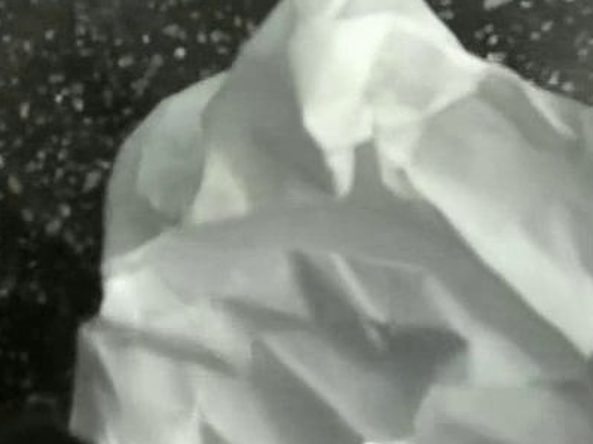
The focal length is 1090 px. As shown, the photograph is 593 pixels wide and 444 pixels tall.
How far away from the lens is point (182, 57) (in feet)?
0.588

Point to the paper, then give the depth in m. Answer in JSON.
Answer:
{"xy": [369, 223], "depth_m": 0.139}

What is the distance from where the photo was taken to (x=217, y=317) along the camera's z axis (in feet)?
0.477

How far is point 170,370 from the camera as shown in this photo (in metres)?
0.148

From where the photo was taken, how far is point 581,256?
142 mm

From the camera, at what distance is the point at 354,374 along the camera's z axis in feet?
0.474

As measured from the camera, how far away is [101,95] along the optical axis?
0.593 ft

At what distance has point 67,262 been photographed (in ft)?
0.631
